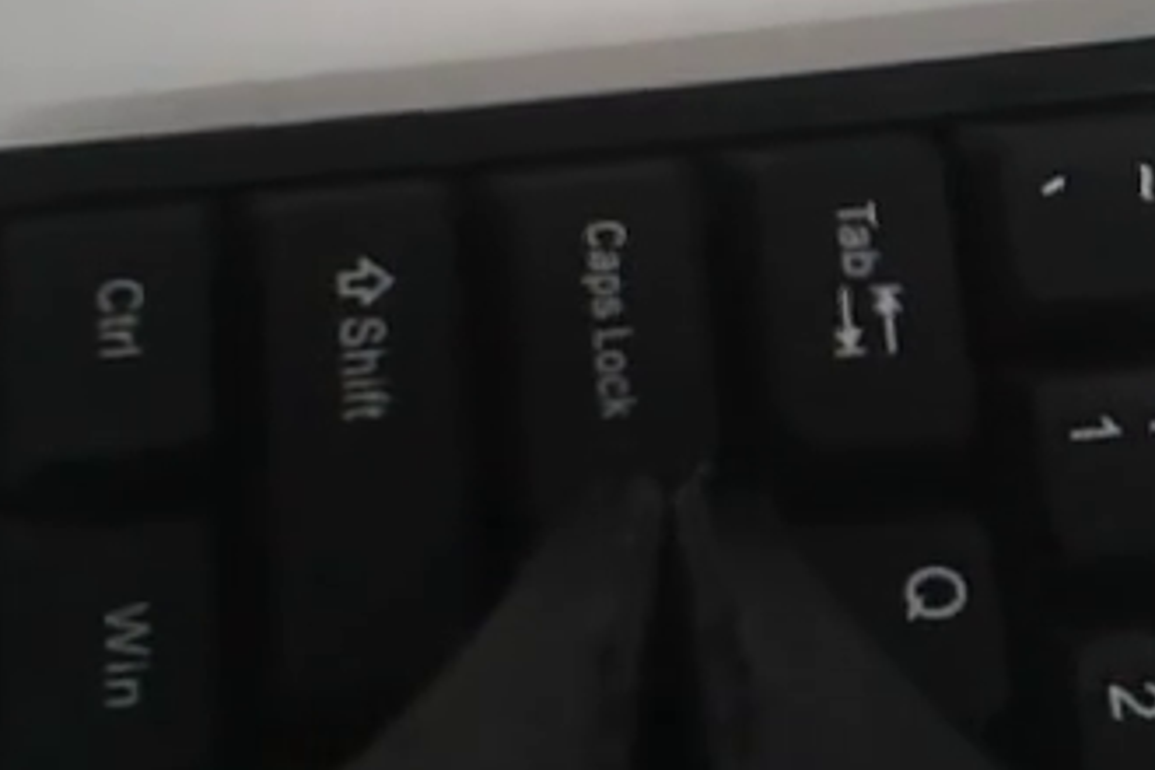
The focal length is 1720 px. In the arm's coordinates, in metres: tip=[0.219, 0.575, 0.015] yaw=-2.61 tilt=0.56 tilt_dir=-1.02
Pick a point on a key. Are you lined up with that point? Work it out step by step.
Key: pixel (99, 292)
Going straight down, the gripper lands at: (660, 670)
Gap right in the image ~ -0.044 m
Gap up in the image ~ 0.029 m
Image right, in the arm's axes = (cos(yaw), sin(yaw)) = (cos(-2.61), sin(-2.61)) = (-0.862, -0.507)
Image up, in the arm's axes = (-sin(yaw), cos(yaw)) = (0.507, -0.862)
Move = gap right * image right + gap up * image up = -0.044 * (-0.862, -0.507) + 0.029 * (0.507, -0.862) = (0.053, -0.003) m
New position = tip + move = (0.219, 0.575) + (0.053, -0.003) = (0.272, 0.572) m
Distance to move = sqrt(0.053**2 + (-0.003)**2) = 0.053 m
Lined up (within 0.02 m)? 0.053 >= 0.02, so no
